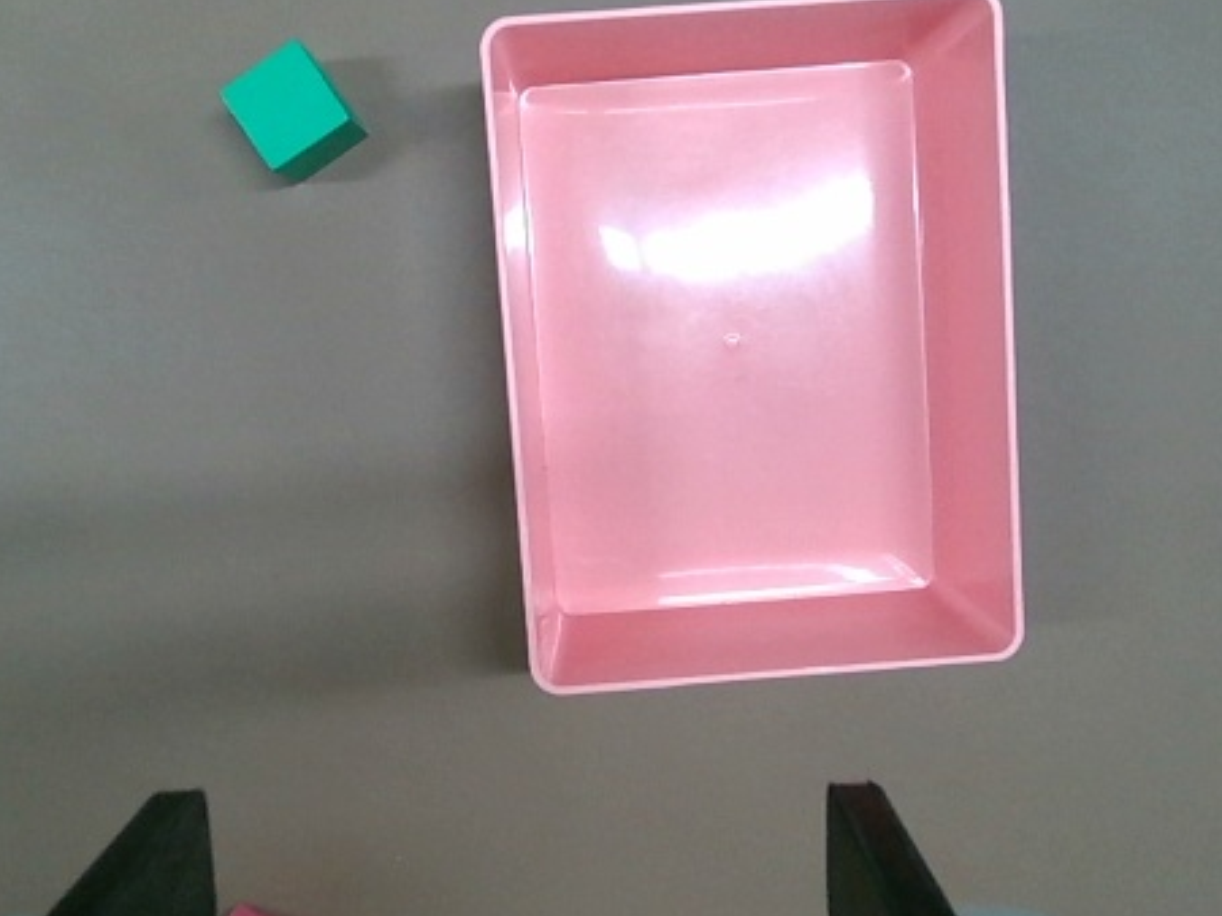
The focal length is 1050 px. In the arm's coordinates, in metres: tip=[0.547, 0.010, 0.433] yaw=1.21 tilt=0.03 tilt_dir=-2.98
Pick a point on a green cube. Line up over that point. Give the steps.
Green cube: pixel (285, 98)
Going straight down, the gripper lands at: (576, 462)
Gap right in the picture: about -0.143 m
Gap up in the picture: about 0.192 m
Picture right, in the arm's axes = (cos(yaw), sin(yaw)) = (cos(1.21), sin(1.21)) = (0.353, 0.936)
Picture up, in the arm's axes = (-sin(yaw), cos(yaw)) = (-0.936, 0.353)
Move = gap right * picture right + gap up * picture up = -0.143 * (0.353, 0.936) + 0.192 * (-0.936, 0.353) = (-0.230, -0.066) m
Goal = tip + move = (0.547, 0.010) + (-0.230, -0.066) = (0.317, -0.056) m
Distance to move = sqrt((-0.230)^2 + (-0.066)^2) = 0.239 m
Lined up to begin with (within 0.02 m)? 0.239 >= 0.02, so no
